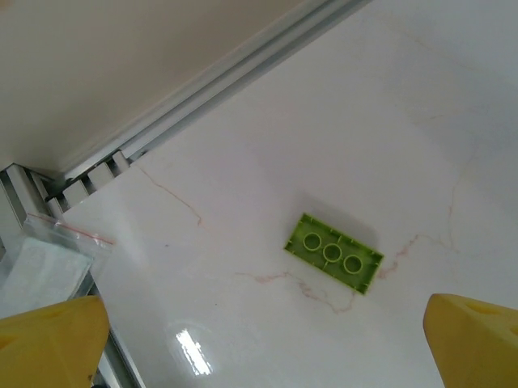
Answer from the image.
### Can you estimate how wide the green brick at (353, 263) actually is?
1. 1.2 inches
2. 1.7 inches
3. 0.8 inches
1

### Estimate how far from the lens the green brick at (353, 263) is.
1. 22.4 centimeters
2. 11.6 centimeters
1

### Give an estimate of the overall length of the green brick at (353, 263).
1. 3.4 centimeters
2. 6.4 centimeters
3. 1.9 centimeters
2

